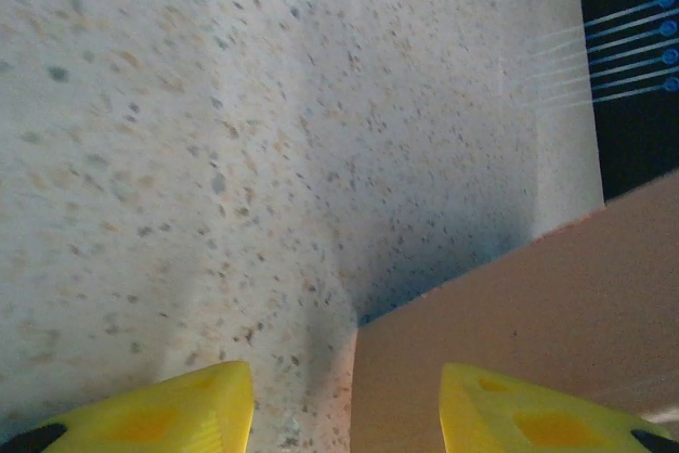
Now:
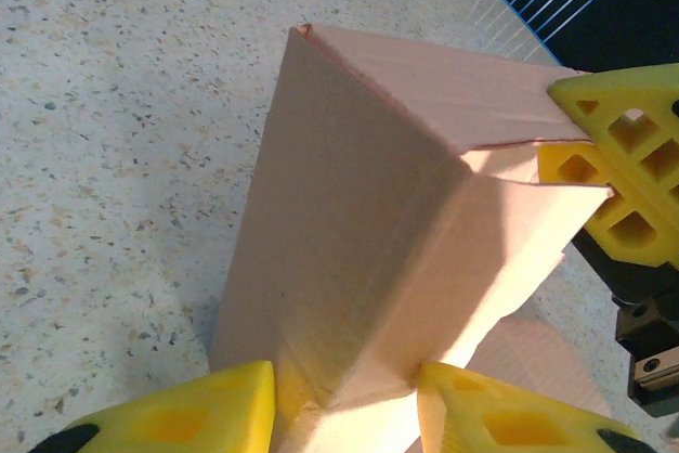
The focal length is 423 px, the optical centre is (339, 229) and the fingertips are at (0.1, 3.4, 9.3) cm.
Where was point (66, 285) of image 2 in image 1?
[273, 218]
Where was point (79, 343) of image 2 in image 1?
[271, 279]
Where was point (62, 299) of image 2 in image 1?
[268, 231]
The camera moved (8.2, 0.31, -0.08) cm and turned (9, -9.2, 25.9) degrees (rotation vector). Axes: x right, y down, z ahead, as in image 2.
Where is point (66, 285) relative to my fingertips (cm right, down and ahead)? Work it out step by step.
In image 1: (273, 218)
Lens distortion: small
Without the rotation = (273, 218) rotated by (-9, 9.2, -25.9) degrees = (356, 297)
Shift in x = 356 − 66 = 290 px
Pixels from centre = 356 − 339 = 17 px
Depth = (focal length × move right − pixels from centre × move ahead) / shift = (423 × 8.2 − 17 × (-0.08)) / 290 = (3468.6 − (-1.36)) / 290 = 3469.96 / 290 = 12.0 cm
Right of the camera ≈ -7.9 cm
Down from the camera ≈ 1.6 cm
From the fingertips = (right, down, depth) − fingertips = (-7.9, 1.6, 12.0) − (0.1, 3.4, 9.3) = (-8.0, -1.8, 2.7) cm
Is that point where the fingertips would close? no
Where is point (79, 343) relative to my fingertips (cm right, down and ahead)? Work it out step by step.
In image 1: (271, 279)
Lens distortion: small
Without the rotation = (271, 279) rotated by (-9, 9.2, -25.9) degrees = (381, 356)
Shift in x = 381 − 79 = 302 px
Pixels from centre = 381 − 339 = 42 px
Depth = (focal length × move right − pixels from centre × move ahead) / shift = (423 × 8.2 − 42 × (-0.08)) / 302 = (3468.6 − (-3.36)) / 302 = 3471.96 / 302 = 11.5 cm
Right of the camera = (x − centre x) × depth / focal length = (79 − 339) × 11.5 / 423 = -7.1 cm
Down from the camera = (y − centre y) × depth / focal length = (343 − 229) × 11.5 / 423 = 3.1 cm
From the fingertips = (right, down, depth) − fingertips = (-7.1, 3.1, 11.5) − (0.1, 3.4, 9.3) = (-7.2, -0.3, 2.2) cm
Is that point where the fingertips would close? no
